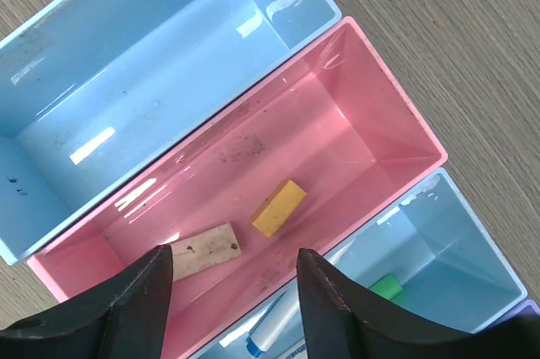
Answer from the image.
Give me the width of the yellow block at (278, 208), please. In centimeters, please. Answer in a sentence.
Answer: The width across the yellow block at (278, 208) works out to 1.5 centimeters.
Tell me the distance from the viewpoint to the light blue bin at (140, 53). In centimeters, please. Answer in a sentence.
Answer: Looking through the camera, the light blue bin at (140, 53) is about 22.1 centimeters away.
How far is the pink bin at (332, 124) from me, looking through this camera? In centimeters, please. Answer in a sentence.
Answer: The distance between the lens and the pink bin at (332, 124) is 23.0 centimeters.
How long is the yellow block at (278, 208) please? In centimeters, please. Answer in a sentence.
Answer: Judging from the image, the yellow block at (278, 208) is about 3.1 centimeters long.
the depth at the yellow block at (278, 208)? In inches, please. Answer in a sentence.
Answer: The distance between the lens and the yellow block at (278, 208) is 8.3 inches.
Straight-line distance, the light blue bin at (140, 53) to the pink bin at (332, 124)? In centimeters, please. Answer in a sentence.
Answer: The estimated distance from the pink bin at (332, 124) to the light blue bin at (140, 53) is 11.7 centimeters.
